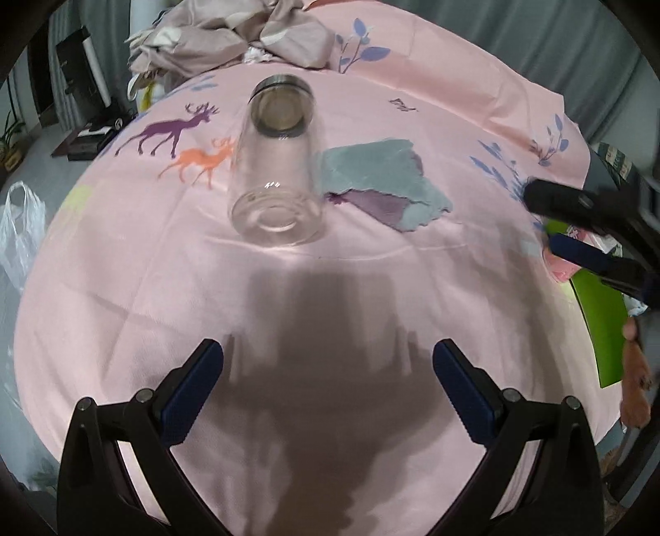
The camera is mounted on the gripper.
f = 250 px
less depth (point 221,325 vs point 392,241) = Point 221,325.
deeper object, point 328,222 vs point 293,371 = Point 328,222.
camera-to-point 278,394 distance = 0.117 meters.
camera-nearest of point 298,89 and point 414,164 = Point 298,89.
